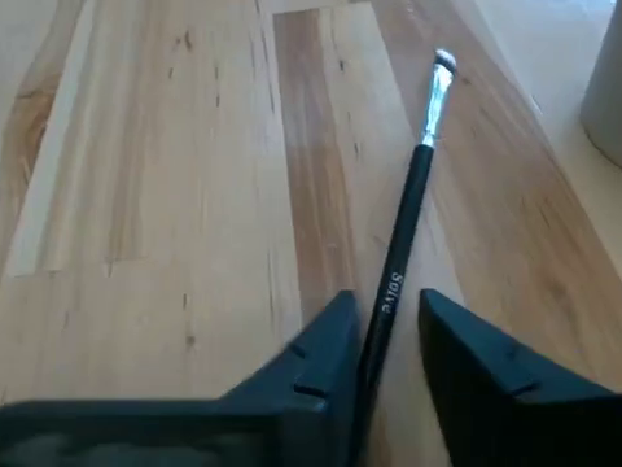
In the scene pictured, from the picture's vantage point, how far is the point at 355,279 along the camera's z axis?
0.103 m

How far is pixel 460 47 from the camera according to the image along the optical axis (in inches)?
5.45

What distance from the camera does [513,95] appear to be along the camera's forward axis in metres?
0.127

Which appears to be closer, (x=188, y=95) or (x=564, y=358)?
(x=564, y=358)

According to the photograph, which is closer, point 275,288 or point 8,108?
point 275,288

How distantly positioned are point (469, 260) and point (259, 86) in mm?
85

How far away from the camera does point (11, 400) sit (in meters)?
0.099

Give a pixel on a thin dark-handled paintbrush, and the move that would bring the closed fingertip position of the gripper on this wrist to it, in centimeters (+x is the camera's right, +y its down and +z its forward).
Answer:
[404,222], offset (0.2, -2.1, -0.2)

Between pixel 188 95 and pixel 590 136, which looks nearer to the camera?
pixel 590 136

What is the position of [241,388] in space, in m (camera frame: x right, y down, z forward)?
(-0.010, 0.022, 0.061)

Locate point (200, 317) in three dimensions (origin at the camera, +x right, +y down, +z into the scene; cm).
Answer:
(-2.6, 2.0, 10.3)

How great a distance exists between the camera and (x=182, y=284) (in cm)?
10.7

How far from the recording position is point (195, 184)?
0.121 m

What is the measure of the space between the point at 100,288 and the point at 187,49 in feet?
0.285

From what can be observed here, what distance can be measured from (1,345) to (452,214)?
0.375ft

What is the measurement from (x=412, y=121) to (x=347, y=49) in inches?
1.49

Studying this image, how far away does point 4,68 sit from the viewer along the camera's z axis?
151mm

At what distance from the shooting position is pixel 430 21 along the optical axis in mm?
146
